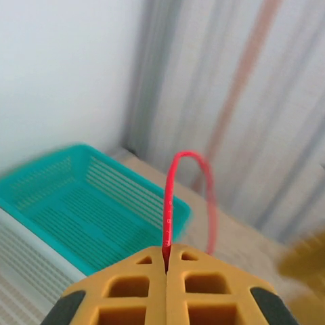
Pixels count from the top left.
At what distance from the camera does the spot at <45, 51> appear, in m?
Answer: about 0.534m
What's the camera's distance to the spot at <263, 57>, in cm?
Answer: about 62.0cm
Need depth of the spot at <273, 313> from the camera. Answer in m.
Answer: about 0.053m
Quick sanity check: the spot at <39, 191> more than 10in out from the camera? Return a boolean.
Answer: true
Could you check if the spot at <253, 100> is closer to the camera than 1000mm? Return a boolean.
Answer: true
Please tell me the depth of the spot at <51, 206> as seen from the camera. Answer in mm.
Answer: about 629mm
